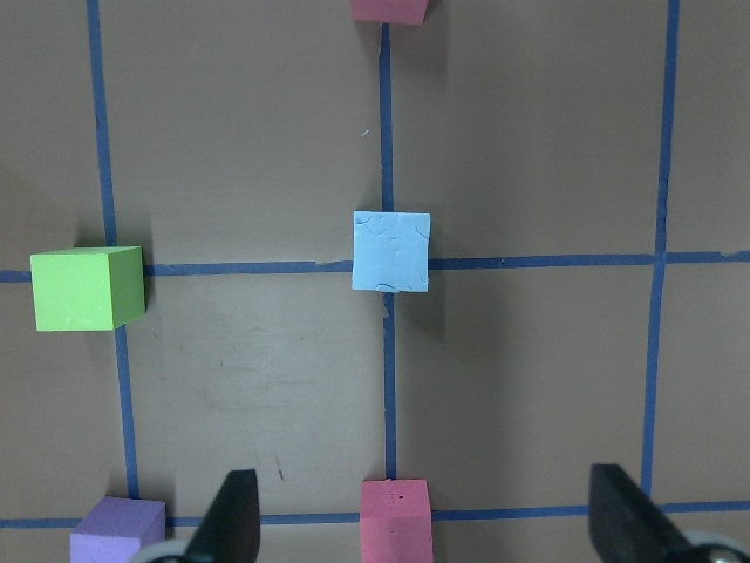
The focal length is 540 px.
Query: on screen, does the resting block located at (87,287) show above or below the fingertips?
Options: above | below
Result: above
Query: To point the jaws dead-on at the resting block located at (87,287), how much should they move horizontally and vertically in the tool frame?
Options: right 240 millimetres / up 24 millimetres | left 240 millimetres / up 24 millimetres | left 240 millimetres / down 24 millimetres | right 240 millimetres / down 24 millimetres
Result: left 240 millimetres / up 24 millimetres
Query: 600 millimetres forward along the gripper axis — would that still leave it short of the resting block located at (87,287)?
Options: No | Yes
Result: No
